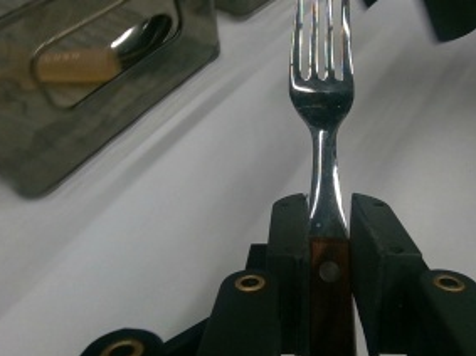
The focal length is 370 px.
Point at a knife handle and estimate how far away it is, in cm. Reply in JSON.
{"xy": [84, 66], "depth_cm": 16.6}
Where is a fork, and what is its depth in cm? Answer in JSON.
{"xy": [320, 91], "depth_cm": 11.4}
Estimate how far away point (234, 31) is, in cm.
26.3
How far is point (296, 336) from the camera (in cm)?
7.8
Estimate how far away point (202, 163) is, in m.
0.193
